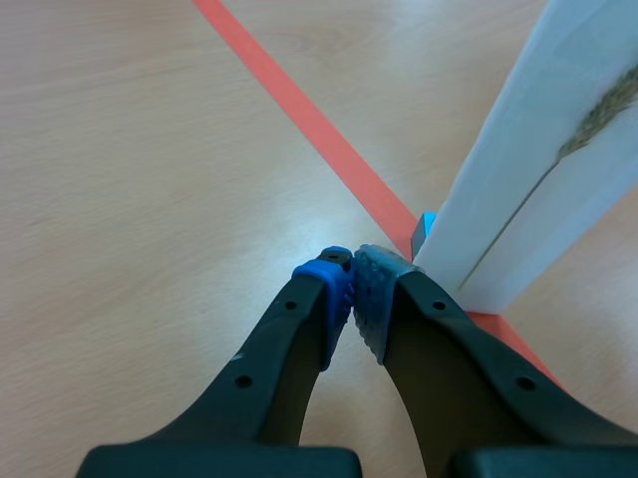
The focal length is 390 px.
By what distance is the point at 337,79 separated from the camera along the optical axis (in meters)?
0.250

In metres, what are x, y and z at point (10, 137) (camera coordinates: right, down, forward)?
(-0.155, -0.054, 0.193)

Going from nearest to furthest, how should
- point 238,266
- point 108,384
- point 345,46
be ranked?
point 108,384 < point 238,266 < point 345,46

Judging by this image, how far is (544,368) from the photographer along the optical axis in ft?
0.528

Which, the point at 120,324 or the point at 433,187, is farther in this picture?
the point at 433,187

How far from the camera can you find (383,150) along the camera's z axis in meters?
0.219

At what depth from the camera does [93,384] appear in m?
0.137

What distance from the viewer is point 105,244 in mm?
167

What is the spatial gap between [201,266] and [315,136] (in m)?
0.099

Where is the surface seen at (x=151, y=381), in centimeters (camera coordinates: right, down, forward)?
(-6.2, 4.9, 14.0)

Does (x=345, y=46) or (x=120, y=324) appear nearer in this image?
(x=120, y=324)

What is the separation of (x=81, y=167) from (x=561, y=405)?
8.24 inches

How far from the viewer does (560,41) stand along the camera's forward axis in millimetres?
80

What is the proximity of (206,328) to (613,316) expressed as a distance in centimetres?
18.2

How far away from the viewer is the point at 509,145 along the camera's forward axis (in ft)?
0.330

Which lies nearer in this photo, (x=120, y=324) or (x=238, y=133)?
(x=120, y=324)

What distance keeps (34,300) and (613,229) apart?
277mm

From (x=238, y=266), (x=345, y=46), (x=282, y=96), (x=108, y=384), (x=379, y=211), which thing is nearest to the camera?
(x=108, y=384)

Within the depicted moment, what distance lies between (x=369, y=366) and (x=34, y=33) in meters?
0.279

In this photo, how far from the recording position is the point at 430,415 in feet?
0.296

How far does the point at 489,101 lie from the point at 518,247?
0.543ft

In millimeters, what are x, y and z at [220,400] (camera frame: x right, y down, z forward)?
(-17, 26, 65)

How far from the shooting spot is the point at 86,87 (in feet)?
0.716
